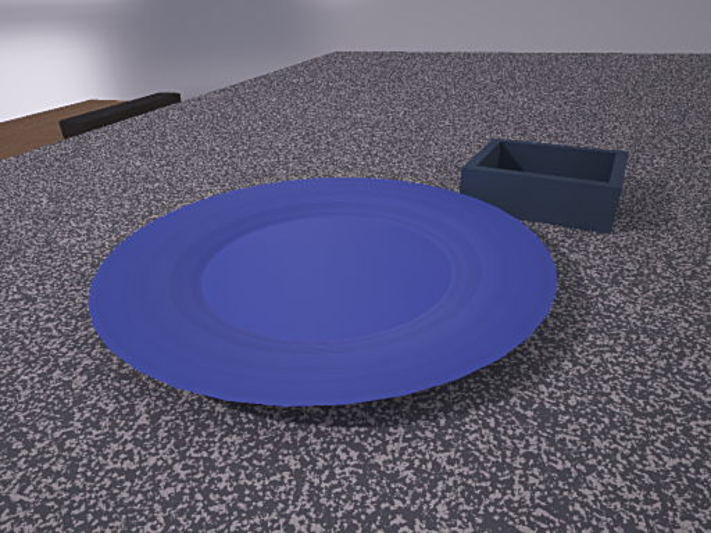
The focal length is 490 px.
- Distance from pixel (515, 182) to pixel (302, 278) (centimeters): 17.1 centimetres
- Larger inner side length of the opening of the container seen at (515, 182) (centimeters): 9.0 centimetres
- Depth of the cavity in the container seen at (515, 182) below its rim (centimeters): 2.5 centimetres
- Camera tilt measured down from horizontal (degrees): 29 degrees
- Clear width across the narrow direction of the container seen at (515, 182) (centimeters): 7.6 centimetres
